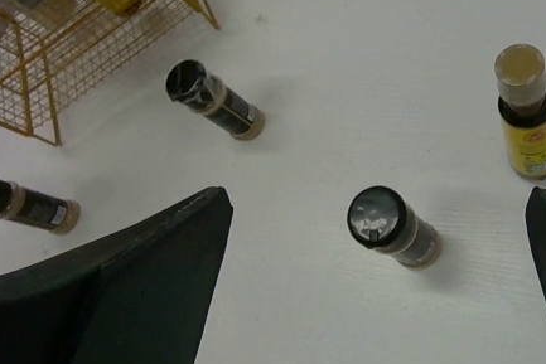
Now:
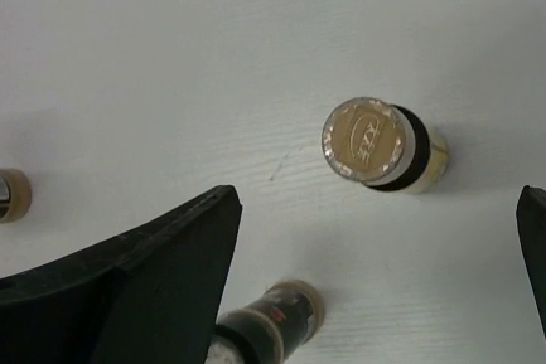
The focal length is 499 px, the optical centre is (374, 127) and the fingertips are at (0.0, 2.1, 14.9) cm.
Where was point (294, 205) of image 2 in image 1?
[439, 172]
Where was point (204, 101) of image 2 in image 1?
[398, 93]
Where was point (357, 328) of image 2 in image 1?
[462, 270]
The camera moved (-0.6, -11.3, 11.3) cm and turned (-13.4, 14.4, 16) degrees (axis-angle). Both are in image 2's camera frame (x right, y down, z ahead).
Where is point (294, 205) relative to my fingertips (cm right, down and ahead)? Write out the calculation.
In image 1: (439, 172)
Lens distortion: small
Without the rotation = (439, 172) rotated by (13.4, -14.4, -16) degrees = (307, 53)
Shift in y = 53 - 205 = -152 px
Pixels from centre = 53 - 127 = -74 px
Depth = (focal length * move down - pixels from centre * move ahead) / shift = (499 * (-11.3) - (-74) * 11.3) / (-152) = (-5638.7 - (-836.2)) / (-152) = -4802.5 / (-152) = 31.6 cm
Right of the camera = (x - centre x) * depth / focal length = (294 - 374) * 31.6 / 499 = -5.1 cm
Down from the camera = (y - centre y) * depth / focal length = (205 - 127) * 31.6 / 499 = 4.9 cm
Offset = (right, down, depth) - fingertips = (-5.1, 4.9, 31.6) - (0.0, 2.1, 14.9) = (-5.1, 2.8, 16.7) cm
Between the fingers? no
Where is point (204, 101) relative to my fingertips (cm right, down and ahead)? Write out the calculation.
In image 1: (398, 93)
Lens distortion: small
Without the rotation = (398, 93) rotated by (13.4, -14.4, -16) degrees = (242, -17)
Shift in y = -17 - 101 = -118 px
Pixels from centre = -17 - 127 = -144 px
Depth = (focal length * move down - pixels from centre * move ahead) / shift = (499 * (-11.3) - (-144) * 11.3) / (-118) = (-5638.7 - (-1627.2)) / (-118) = -4011.5 / (-118) = 34.0 cm
Right of the camera = (x - centre x) * depth / focal length = (204 - 374) * 34.0 / 499 = -11.6 cm
Down from the camera = (y - centre y) * depth / focal length = (101 - 127) * 34.0 / 499 = -1.8 cm
Offset = (right, down, depth) - fingertips = (-11.6, -1.8, 34.0) - (0.0, 2.1, 14.9) = (-11.6, -3.9, 19.1) cm
Between the fingers? no
